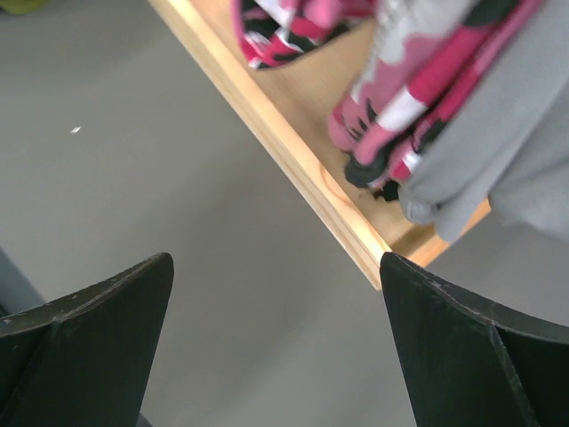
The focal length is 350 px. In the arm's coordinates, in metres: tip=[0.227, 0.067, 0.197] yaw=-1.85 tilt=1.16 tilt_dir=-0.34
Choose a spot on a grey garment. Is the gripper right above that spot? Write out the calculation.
Grey garment: at (508, 151)
Going straight down, the gripper lands at: (251, 292)
Gap right in the image: about 0.101 m
Gap up in the image: about 0.049 m
Image right, in the arm's axes = (cos(yaw), sin(yaw)) = (cos(-1.85), sin(-1.85)) = (-0.276, -0.961)
Image up, in the arm's axes = (-sin(yaw), cos(yaw)) = (0.961, -0.276)
Move = gap right * image right + gap up * image up = 0.101 * (-0.276, -0.961) + 0.049 * (0.961, -0.276) = (0.019, -0.111) m
New position = tip + move = (0.227, 0.067) + (0.019, -0.111) = (0.246, -0.044) m
Length of the move = sqrt(0.019^2 + (-0.111)^2) = 0.113 m
Lined up (within 0.02 m)? 0.113 >= 0.02, so no
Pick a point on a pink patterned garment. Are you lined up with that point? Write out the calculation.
Pink patterned garment: at (417, 79)
Going straight down, the gripper lands at: (251, 292)
Gap right in the image: about 0.059 m
Gap up in the image: about 0.079 m
Image right, in the arm's axes = (cos(yaw), sin(yaw)) = (cos(-1.85), sin(-1.85)) = (-0.276, -0.961)
Image up, in the arm's axes = (-sin(yaw), cos(yaw)) = (0.961, -0.276)
Move = gap right * image right + gap up * image up = 0.059 * (-0.276, -0.961) + 0.079 * (0.961, -0.276) = (0.060, -0.079) m
New position = tip + move = (0.227, 0.067) + (0.060, -0.079) = (0.287, -0.012) m
Length of the move = sqrt(0.060^2 + (-0.079)^2) = 0.099 m
Lined up (within 0.02 m)? 0.099 >= 0.02, so no
